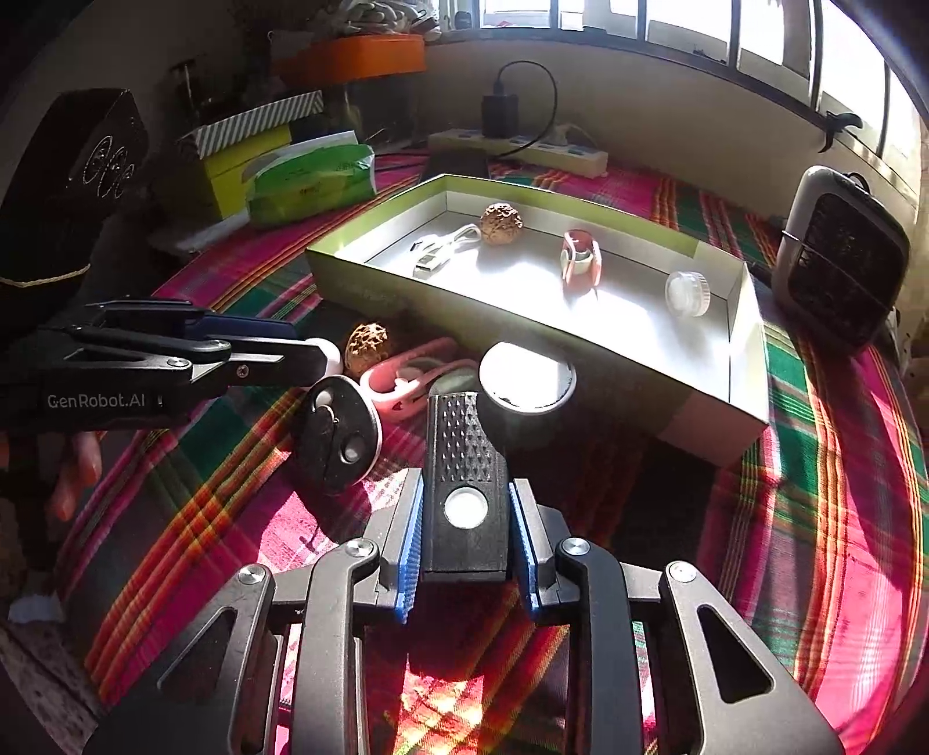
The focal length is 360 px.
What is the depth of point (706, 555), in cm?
10.4
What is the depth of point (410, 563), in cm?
8.1
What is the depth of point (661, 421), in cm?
12.7
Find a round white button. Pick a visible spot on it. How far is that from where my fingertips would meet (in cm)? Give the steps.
Where the fingertips would meet: pixel (465, 488), depth ~ 12.9 cm
Round white button: pixel (465, 504), depth ~ 10.2 cm
Ahead = object depth - fingertip depth = 10.2 - 12.9 = -2.7 cm
Right of the fingertips ~ 0.0 cm
Down from the fingertips ~ -0.2 cm
Distance = sqrt(ahead**2 + right**2 + down**2) = sqrt((-2.7)**2 + 0.0**2 + (-0.2)**2) = 2.7 cm
